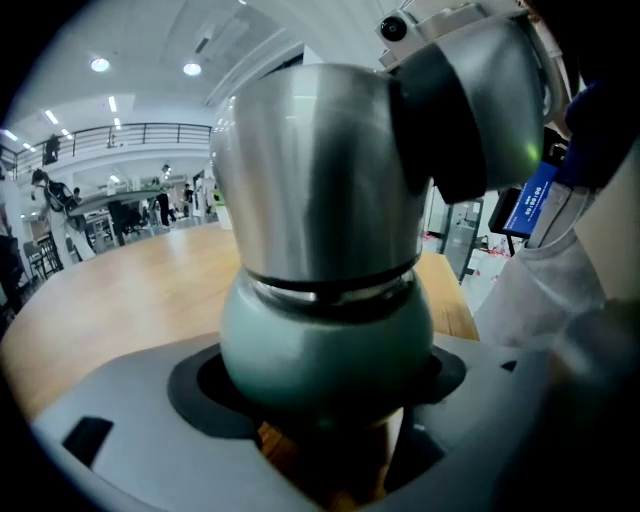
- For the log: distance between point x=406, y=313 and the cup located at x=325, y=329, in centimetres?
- 4.8 cm
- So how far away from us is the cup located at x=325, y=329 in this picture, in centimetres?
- 6.7 cm
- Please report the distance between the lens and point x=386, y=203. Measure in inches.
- 2.5 in
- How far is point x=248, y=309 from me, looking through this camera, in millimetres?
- 77 mm
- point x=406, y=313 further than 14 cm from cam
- No
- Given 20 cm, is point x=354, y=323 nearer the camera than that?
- Yes
